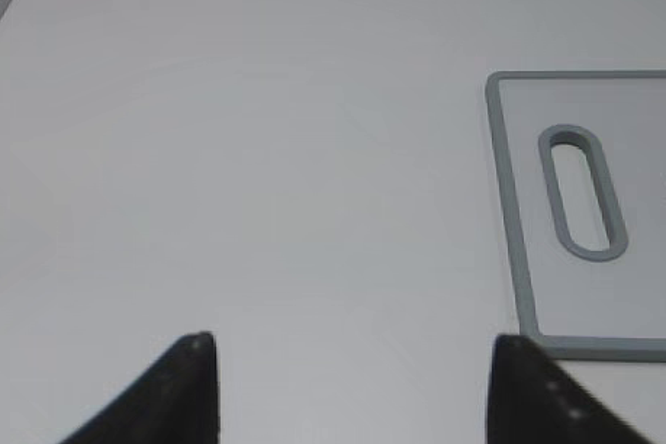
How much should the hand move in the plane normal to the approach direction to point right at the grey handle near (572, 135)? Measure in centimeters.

right: 15.1 centimeters / down: 5.6 centimeters

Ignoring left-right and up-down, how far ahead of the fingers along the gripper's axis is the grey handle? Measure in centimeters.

approx. 36.0 centimeters

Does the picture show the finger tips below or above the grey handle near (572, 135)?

below

